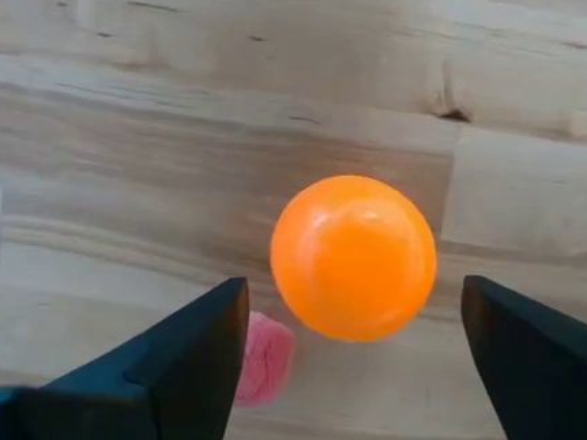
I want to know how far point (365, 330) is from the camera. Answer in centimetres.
12.9 centimetres
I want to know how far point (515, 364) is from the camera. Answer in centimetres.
8.0 centimetres
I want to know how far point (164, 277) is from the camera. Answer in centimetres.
17.6 centimetres
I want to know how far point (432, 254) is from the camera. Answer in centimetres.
13.3 centimetres
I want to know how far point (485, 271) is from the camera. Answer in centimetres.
16.6 centimetres
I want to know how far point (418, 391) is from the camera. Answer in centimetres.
17.1 centimetres
